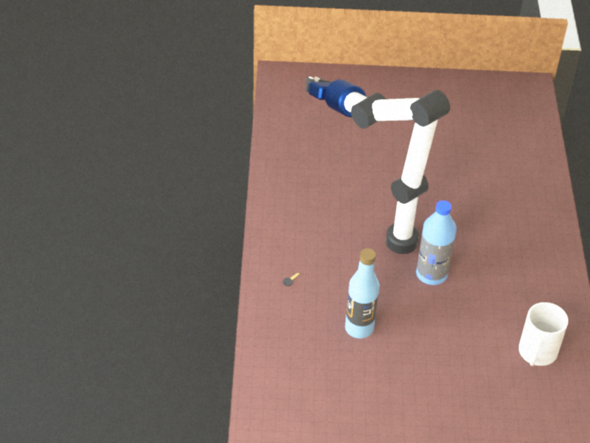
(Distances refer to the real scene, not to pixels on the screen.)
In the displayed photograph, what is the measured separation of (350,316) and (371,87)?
0.790 meters

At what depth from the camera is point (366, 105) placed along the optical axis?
7.967ft

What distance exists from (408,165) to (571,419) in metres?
0.602

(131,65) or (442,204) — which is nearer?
(442,204)

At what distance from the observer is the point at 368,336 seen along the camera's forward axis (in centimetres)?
251.1

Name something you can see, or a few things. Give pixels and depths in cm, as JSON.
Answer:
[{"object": "mug", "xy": [543, 334], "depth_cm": 240.1}]

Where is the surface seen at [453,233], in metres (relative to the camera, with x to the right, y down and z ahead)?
(0.331, 0.025, 2.514)

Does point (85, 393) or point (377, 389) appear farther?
point (85, 393)

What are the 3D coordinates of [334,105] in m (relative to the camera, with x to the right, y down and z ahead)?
(0.083, -0.242, 2.527)

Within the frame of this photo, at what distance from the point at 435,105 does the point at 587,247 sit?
1.367 m

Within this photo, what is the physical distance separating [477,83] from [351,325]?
2.901ft

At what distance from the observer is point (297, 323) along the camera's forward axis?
2529 millimetres

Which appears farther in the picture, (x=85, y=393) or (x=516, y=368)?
(x=85, y=393)

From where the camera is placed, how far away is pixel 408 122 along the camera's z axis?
296.3 centimetres

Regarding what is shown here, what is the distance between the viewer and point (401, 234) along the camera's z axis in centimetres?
264.1

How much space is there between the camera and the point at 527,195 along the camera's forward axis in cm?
280.7

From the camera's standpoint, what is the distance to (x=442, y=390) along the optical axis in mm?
2425

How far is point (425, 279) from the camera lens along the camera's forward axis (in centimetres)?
260.7
